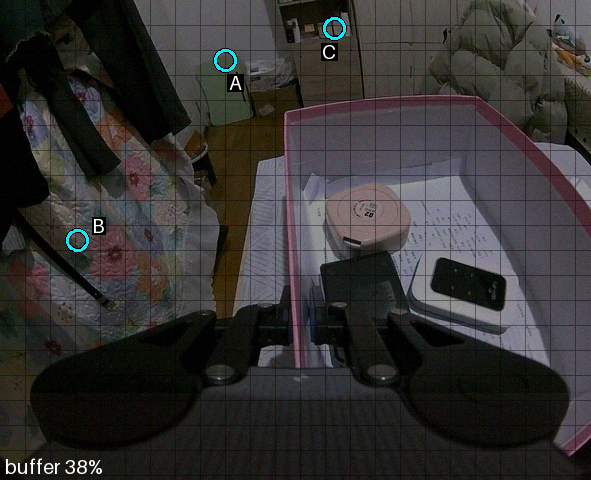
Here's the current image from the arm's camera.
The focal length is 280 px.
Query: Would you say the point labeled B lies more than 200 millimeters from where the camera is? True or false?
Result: True
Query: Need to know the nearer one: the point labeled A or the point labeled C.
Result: The point labeled C is in front.
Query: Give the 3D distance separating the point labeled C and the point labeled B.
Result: 1856 millimeters
